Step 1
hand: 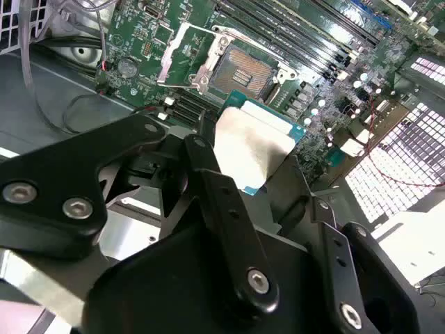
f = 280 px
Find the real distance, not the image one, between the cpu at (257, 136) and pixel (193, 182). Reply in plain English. From the cpu at (257, 136) to pixel (193, 182) it is 0.071 m.
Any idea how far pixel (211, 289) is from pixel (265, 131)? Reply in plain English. The actual distance between pixel (211, 289) and pixel (265, 131) is close to 0.105 m.
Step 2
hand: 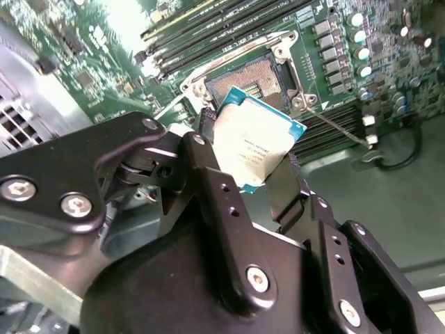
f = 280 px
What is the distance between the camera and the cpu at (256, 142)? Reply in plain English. The cpu at (256, 142) has a depth from the camera of 0.144 m.
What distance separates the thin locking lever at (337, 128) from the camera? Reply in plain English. The thin locking lever at (337, 128) appears at a camera distance of 0.246 m.
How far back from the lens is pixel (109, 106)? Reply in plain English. The scene depth at pixel (109, 106) is 0.245 m.
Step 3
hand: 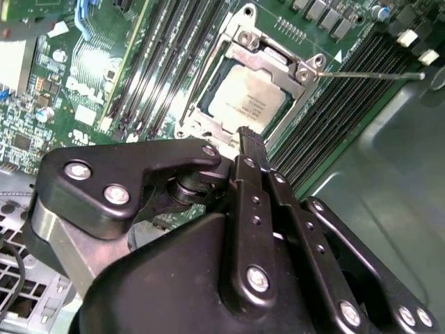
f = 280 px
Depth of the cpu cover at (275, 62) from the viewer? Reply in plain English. The range from the camera to the cpu cover at (275, 62) is 0.172 m.
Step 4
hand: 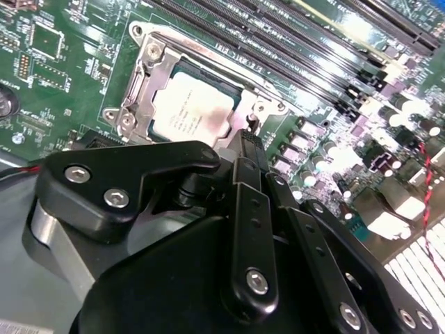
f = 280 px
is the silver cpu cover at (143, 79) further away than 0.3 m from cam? no
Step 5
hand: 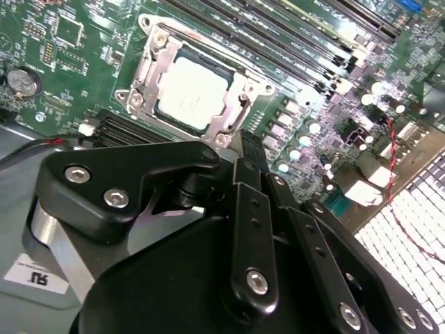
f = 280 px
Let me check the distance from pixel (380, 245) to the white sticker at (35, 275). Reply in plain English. Taking depth into account, pixel (380, 245) and the white sticker at (35, 275) are 0.216 m apart.
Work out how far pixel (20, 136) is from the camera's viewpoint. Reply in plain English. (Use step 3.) The scene depth at pixel (20, 136) is 0.203 m.
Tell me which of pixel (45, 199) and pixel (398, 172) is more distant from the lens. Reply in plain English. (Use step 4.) For pixel (45, 199) versus pixel (398, 172), the deeper object is pixel (398, 172).
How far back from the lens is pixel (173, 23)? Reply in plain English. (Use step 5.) Along the camera's viewing axis, pixel (173, 23) is 0.174 m out.
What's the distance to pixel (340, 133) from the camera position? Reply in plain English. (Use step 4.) Measured from the camera, pixel (340, 133) is 0.177 m away.
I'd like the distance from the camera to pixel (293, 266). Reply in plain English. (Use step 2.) The camera sees pixel (293, 266) at a depth of 0.082 m.
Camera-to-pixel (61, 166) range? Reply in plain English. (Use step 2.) Measured from the camera, pixel (61, 166) is 0.068 m away.
